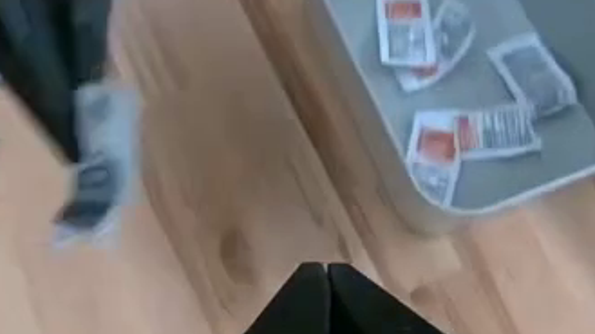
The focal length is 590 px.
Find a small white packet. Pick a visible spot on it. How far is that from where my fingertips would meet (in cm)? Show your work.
Where the fingertips would meet: at (334, 284), depth ≈ 10.9 cm
Small white packet: at (407, 49), depth ≈ 34.5 cm
Ahead = object depth − fingertip depth = 34.5 − 10.9 = 23.6 cm
Right of the fingertips ≈ 6.6 cm
Down from the fingertips ≈ -9.8 cm
Distance = √(ahead² + right² + down²) = √(23.6² + 6.6² + (-9.8)²) = 26.4 cm
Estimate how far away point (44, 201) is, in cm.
34.1
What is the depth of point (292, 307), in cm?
8.4
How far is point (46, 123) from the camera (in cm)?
17.9
